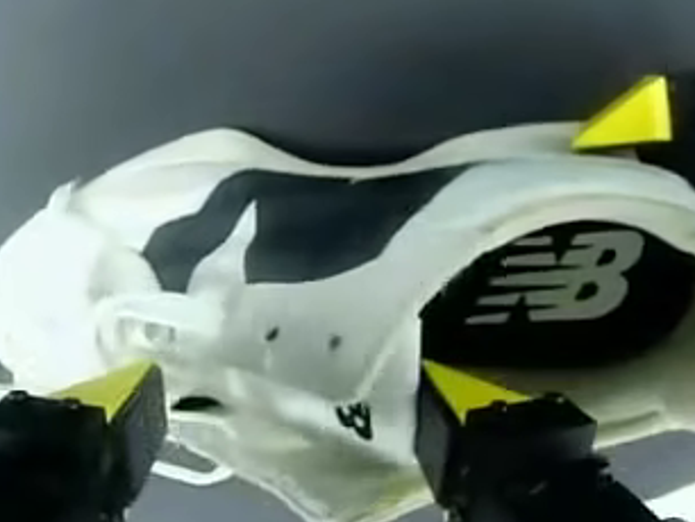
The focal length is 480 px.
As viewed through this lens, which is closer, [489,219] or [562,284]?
[489,219]

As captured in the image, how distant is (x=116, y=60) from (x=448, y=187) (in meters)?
0.152

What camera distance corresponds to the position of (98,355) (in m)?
0.127

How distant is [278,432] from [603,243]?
11.0 cm

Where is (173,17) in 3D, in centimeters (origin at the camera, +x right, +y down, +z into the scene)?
(-7.0, -9.8, 16.7)

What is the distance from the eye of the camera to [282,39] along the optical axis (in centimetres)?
16.8

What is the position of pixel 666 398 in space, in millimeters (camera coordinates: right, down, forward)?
(88, 41, 107)

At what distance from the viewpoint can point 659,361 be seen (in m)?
0.121

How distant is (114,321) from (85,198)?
2.08 inches

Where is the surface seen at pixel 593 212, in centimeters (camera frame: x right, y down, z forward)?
(6.0, -1.0, 10.5)

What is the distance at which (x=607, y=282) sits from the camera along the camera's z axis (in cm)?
13.9

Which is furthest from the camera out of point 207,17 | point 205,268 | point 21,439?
point 207,17

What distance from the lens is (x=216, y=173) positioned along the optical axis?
15.4 centimetres

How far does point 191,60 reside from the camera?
0.567 ft

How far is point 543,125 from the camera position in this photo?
16.6cm

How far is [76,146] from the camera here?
19.0 centimetres

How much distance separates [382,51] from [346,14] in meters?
0.020

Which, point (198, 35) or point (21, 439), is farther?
point (198, 35)

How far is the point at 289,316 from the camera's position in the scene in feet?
0.344

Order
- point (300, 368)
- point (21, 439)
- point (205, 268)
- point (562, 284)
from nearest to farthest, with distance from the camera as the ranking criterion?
point (21, 439), point (300, 368), point (205, 268), point (562, 284)

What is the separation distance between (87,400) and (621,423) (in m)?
0.132

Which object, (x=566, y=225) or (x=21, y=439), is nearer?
(x=21, y=439)

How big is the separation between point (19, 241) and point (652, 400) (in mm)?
222
